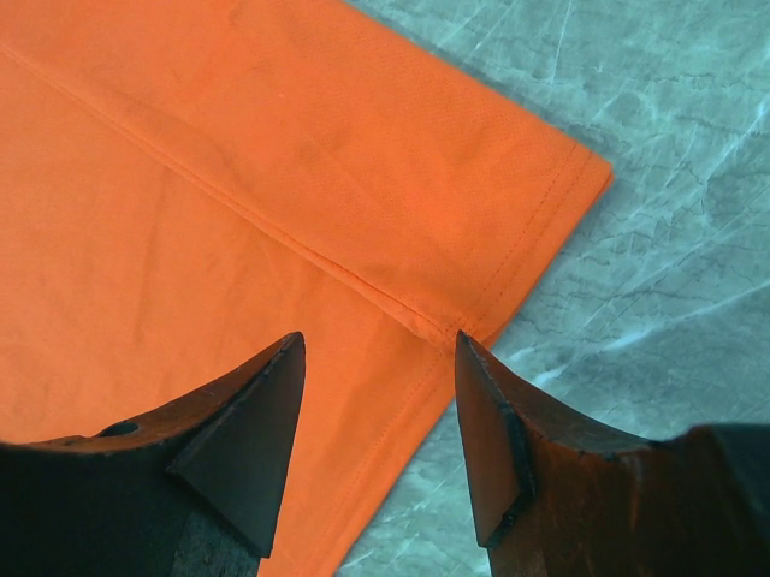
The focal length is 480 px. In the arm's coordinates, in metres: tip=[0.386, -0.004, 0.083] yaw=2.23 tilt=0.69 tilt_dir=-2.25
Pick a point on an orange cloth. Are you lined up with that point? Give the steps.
Orange cloth: pixel (234, 174)
Spot straight below the gripper: (411, 299)
Offset right in the picture ≈ -0.084 m
Offset up in the picture ≈ 0.055 m
Picture right, in the arm's axes = (cos(yaw), sin(yaw)) = (cos(2.23), sin(2.23)) = (-0.612, 0.790)
Picture up, in the arm's axes = (-sin(yaw), cos(yaw)) = (-0.790, -0.612)
Move = offset right × picture right + offset up × picture up = -0.084 × (-0.612, 0.790) + 0.055 × (-0.790, -0.612) = (0.008, -0.100) m
New position = tip + move = (0.386, -0.004) + (0.008, -0.100) = (0.394, -0.104) m
Length of the move = √(0.008² + (-0.100)²) = 0.100 m
Lined up (within 0.02 m)? 0.100 ≥ 0.02, so no
